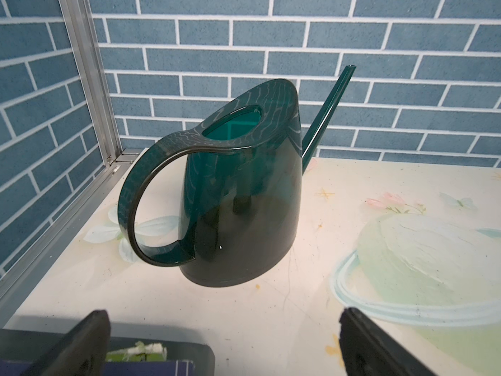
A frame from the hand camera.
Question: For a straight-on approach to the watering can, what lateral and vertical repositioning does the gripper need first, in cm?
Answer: Go 1.8 cm right and 1.8 cm up.

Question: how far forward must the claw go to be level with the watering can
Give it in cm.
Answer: About 11.6 cm.

